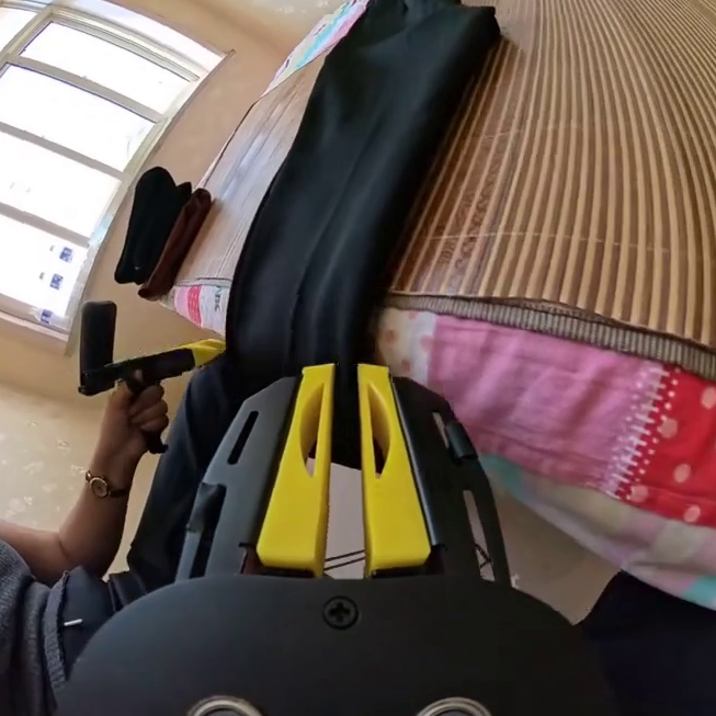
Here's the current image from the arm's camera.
> What's the range from the camera to pixel x=92, y=235?
A) 103.6cm
B) 43.9cm
C) 67.4cm
A)
> Let me know the depth of pixel x=126, y=275.
A) 60.5cm
B) 118.4cm
A)
> In this picture, how far from the camera is pixel x=80, y=260?
A) 144.7cm
B) 100.3cm
C) 69.5cm
D) 48.1cm
B)
> How long would a straight line from pixel x=121, y=296 to pixel x=154, y=248 be?
A) 116.9cm
B) 77.9cm
B)
> what depth is pixel x=121, y=296 at
A) 36.2cm
B) 64.0cm
C) 113.1cm
D) 199.8cm
C)
